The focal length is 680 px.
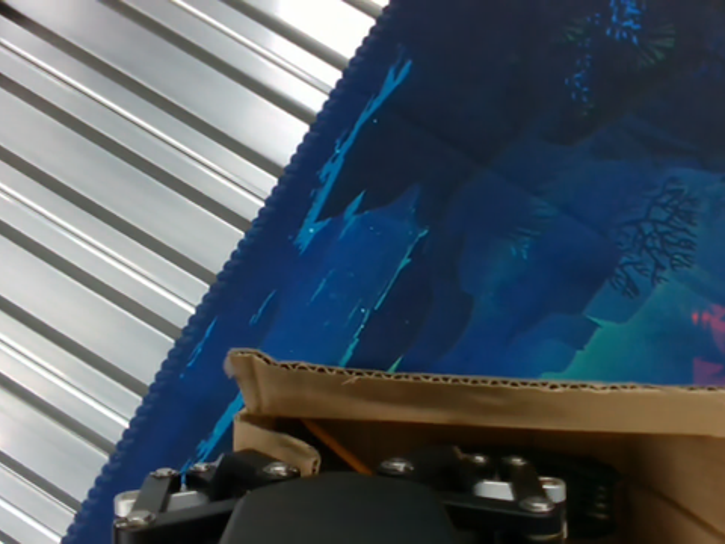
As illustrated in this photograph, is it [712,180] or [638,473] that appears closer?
[638,473]

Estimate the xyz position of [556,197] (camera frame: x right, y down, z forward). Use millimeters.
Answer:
(120, -46, 429)

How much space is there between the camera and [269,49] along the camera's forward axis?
43.8 centimetres

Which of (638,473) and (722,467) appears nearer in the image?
(722,467)

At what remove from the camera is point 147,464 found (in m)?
0.410

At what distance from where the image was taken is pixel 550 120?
1.423ft

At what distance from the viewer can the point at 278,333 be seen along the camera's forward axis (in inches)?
16.49

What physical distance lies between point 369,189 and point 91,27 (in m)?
0.208

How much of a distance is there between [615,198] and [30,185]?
366 millimetres

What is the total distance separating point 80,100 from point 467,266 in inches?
10.52

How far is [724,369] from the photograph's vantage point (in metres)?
0.418

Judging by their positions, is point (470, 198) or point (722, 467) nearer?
point (722, 467)

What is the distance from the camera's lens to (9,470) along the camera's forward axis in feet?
1.345

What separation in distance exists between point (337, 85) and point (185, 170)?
0.363 feet

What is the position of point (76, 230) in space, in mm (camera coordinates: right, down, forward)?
(-180, -26, 425)

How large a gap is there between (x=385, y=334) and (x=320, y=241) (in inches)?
2.79

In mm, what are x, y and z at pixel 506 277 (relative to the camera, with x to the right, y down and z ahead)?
(89, 3, 423)

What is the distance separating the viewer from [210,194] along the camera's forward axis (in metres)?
0.428

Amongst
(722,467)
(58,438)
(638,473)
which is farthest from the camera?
(58,438)

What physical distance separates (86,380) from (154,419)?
49 mm

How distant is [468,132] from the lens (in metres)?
0.433

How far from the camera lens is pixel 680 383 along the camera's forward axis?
1.369 ft

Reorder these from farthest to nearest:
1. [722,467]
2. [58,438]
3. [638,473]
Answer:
[58,438]
[638,473]
[722,467]
